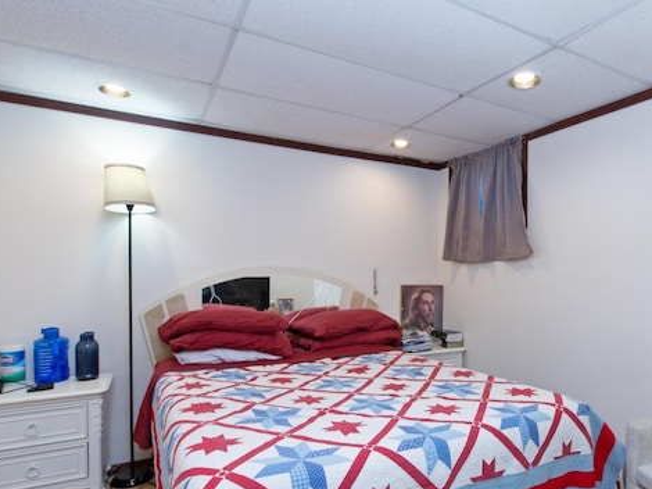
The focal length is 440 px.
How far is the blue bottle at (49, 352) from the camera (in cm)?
255.9
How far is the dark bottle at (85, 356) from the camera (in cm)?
262.3
